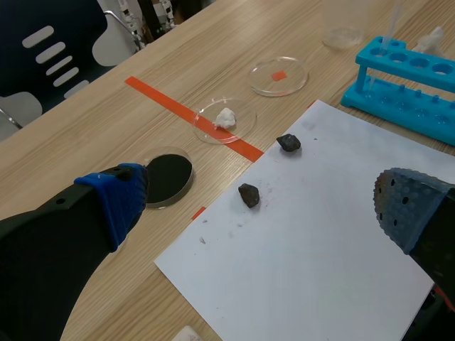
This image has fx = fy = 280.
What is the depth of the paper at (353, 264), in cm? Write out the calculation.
True size ≈ 21.4 cm
Endpoints: (254, 162), (410, 322)
Apparent size = √((410 - 254)² + (322 - 162)²) = 223 px
Distance from the camera = focal length · true size / apparent size = 280 · 21.4 / 223 = 26.9 cm
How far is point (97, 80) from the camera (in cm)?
53.0
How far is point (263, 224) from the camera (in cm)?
29.6
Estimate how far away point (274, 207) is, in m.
0.305
